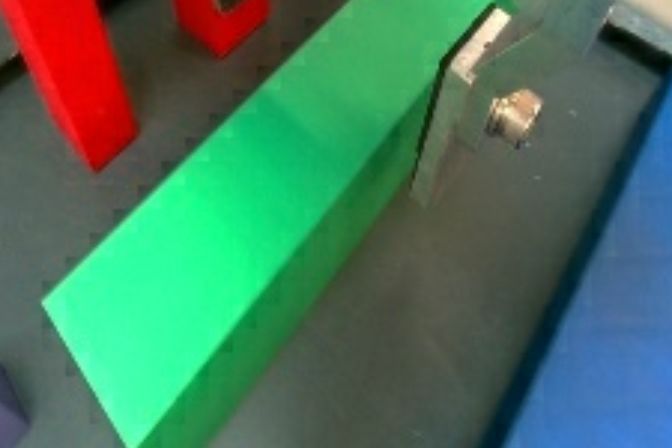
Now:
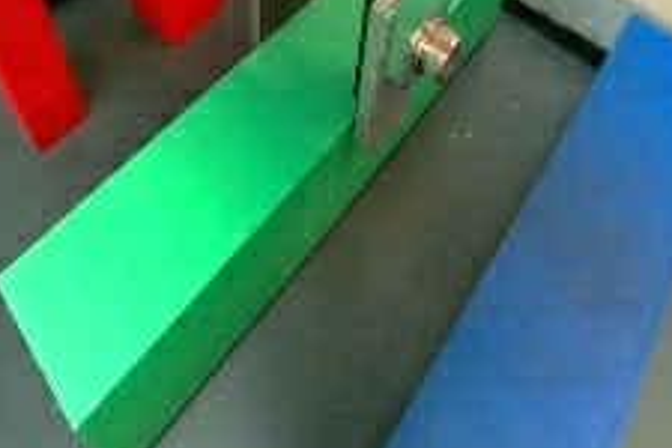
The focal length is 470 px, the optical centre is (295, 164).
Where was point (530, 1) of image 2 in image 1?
hidden
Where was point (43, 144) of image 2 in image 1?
[96, 163]
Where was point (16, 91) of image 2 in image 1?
[70, 108]
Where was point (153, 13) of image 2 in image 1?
[199, 24]
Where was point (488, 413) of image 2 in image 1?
[592, 445]
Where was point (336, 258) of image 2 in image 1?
[398, 274]
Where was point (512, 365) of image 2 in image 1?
[613, 393]
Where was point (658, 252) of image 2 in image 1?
out of view
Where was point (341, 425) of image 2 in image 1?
out of view
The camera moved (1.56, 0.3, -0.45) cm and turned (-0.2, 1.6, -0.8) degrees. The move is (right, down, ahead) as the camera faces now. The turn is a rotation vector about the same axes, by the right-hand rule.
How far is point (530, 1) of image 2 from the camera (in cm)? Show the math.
Same point in image 1: hidden, so can't triangulate
Depth ≈ 21.2 cm
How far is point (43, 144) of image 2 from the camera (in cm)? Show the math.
Same point in image 1: (96, 163)
Lens distortion: small
With the camera's turn undone = (96, 163) rotated by (0.2, -1.6, 0.8) degrees = (80, 158)
Disparity in x = 80 - 43 = 37 px
Pixels from centre = 80 - 295 = -215 px
Depth = (focal length * move right - pixels from centre * move ahead) / disparity = (470 * 1.56 - (-215) * (-0.45)) / 37 = (733.2 - 96.75) / 37 = 636.45 / 37 = 17.2 cm
